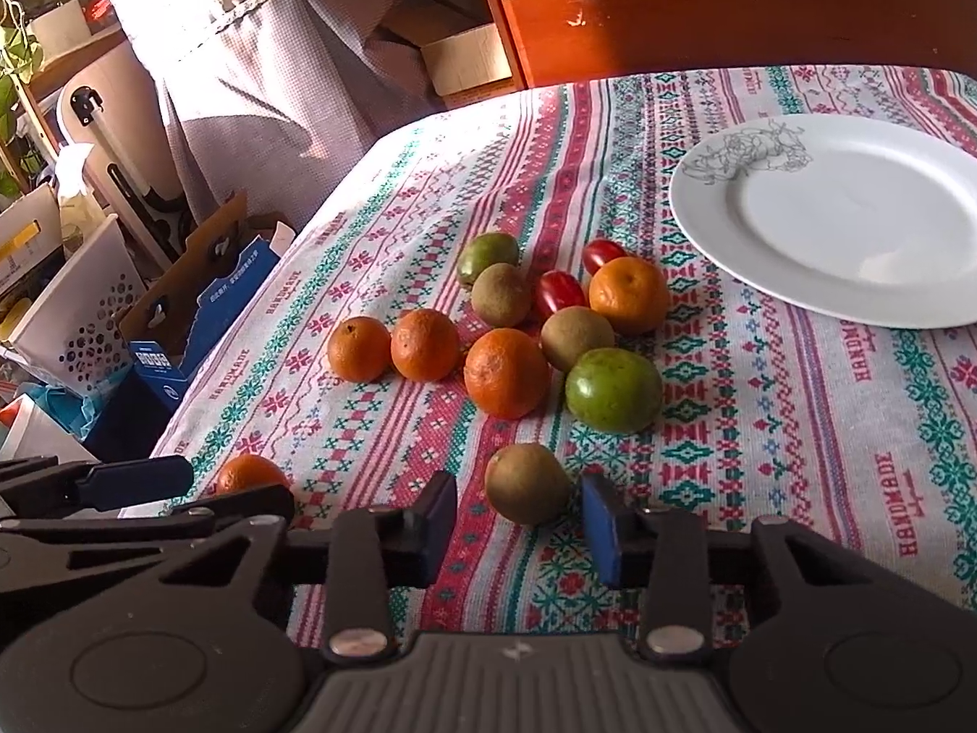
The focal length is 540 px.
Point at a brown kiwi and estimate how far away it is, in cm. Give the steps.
Position in the image: (527, 483)
Edge pixels: (499, 449), (553, 521)
Size in the image = sqrt((553 - 499)^2 + (521 - 449)^2) = 90 px
Real size ≈ 2.8 cm
Distance = focal length * real size / size in the image = 540 * 2.8 / 90 = 16.8 cm
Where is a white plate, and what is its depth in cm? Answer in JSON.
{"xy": [856, 218], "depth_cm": 22.3}
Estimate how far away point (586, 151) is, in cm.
34.7
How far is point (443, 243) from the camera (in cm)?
30.7
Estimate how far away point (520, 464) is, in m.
0.161
